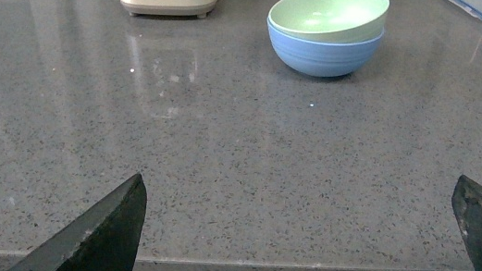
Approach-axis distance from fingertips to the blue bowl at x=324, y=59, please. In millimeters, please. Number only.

285

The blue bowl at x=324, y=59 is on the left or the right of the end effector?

right

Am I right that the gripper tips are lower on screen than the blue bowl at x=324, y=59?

yes

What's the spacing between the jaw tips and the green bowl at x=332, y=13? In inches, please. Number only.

16.2

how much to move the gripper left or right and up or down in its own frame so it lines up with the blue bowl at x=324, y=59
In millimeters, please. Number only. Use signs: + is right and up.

(57, -78)

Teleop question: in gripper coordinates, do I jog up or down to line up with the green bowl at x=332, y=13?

down

